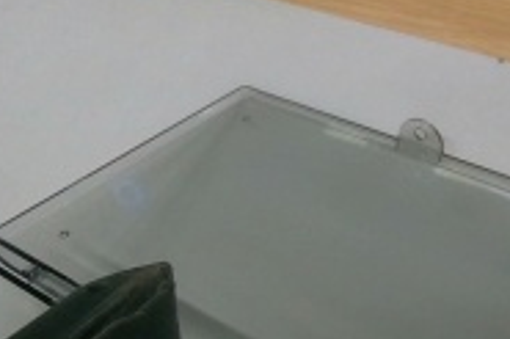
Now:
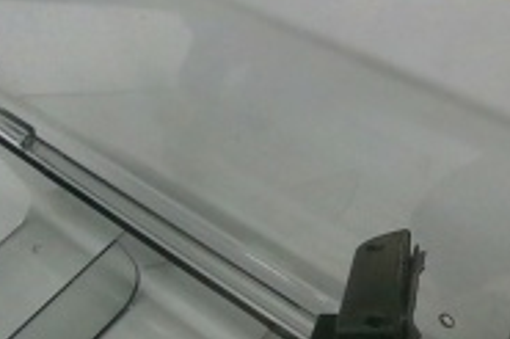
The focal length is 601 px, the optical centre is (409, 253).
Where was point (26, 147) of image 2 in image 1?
[31, 279]
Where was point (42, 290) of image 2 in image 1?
out of view
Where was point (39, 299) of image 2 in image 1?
out of view
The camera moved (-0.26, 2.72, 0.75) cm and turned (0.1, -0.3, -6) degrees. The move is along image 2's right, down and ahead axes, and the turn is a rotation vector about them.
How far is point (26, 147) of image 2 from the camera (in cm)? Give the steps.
Match in image 1: (31, 279)
Lens distortion: small
Corrected for the turn = (31, 279) rotated by (-0.1, 0.3, 6) degrees = (35, 241)
Disparity in y = 241 - 147 = 94 px
Pixels from centre = 241 - 253 = -12 px
Depth = (focal length * move down - pixels from centre * move ahead) / disparity = (601 * 2.72 - (-12) * 0.75) / 94 = (1634.72 - (-9)) / 94 = 1643.72 / 94 = 17.5 cm
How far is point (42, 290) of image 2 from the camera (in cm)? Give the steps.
Match in image 1: out of view, so can't triangulate
Estimated depth ≈ 19.5 cm
